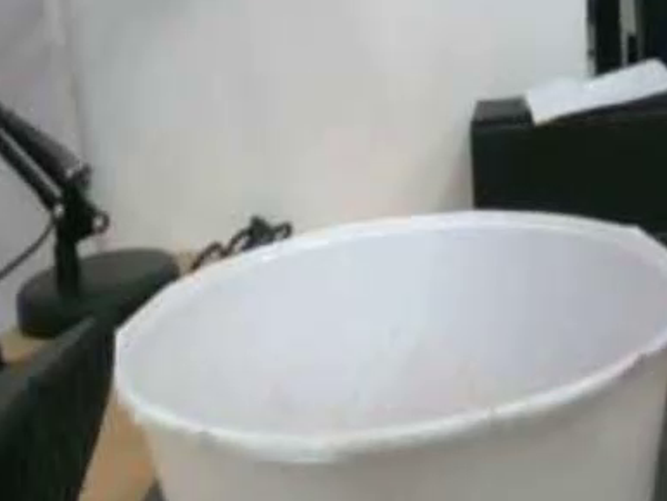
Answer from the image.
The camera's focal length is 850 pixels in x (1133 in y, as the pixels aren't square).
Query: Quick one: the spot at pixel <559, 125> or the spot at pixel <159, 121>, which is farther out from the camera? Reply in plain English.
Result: The farther one is the spot at pixel <159, 121>.
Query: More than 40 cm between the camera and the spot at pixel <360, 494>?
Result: no
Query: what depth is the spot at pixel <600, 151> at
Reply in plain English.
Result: Depth: 69.5 cm.
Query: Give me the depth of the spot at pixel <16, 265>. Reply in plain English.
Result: About 93.7 cm from the camera.
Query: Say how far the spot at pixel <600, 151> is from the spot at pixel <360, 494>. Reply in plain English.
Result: Roughly 50.4 cm in a straight line.
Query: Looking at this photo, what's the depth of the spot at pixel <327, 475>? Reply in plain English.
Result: Somewhere near 25.4 cm.
